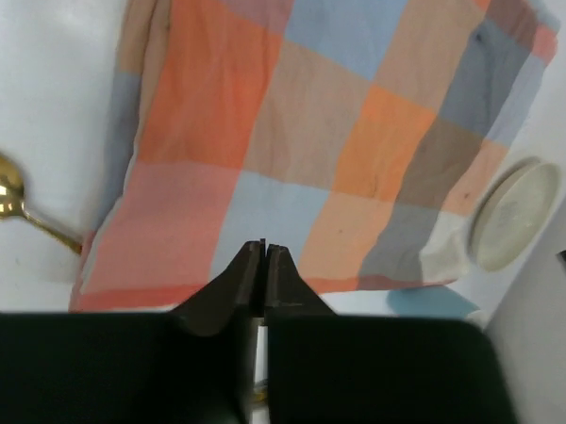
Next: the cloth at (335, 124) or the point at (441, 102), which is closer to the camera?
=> The cloth at (335, 124)
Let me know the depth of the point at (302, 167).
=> Approximately 33.1 centimeters
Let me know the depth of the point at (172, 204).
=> Approximately 27.4 centimeters
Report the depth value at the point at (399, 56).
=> Approximately 33.0 centimeters
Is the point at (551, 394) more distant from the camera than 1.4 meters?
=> Nope
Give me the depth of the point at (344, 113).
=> Approximately 32.9 centimeters
